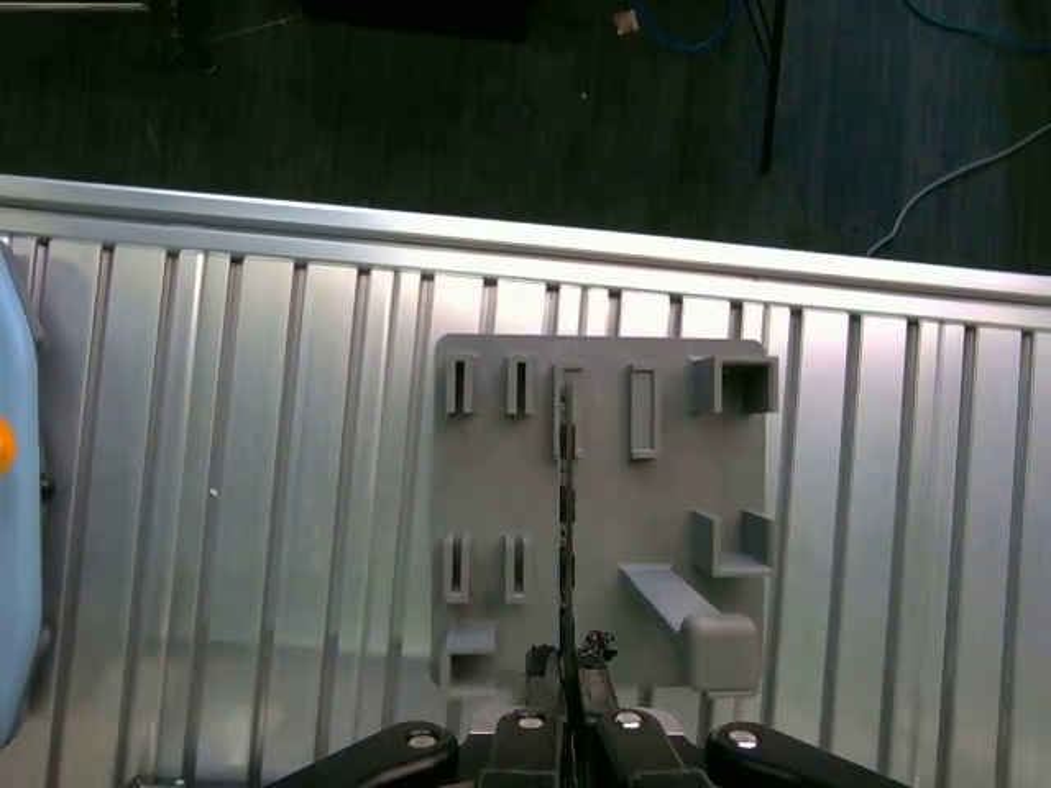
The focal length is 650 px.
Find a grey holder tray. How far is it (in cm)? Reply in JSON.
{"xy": [677, 534], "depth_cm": 40.4}
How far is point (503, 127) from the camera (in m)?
1.233
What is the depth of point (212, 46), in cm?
121.6
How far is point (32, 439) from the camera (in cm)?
35.6
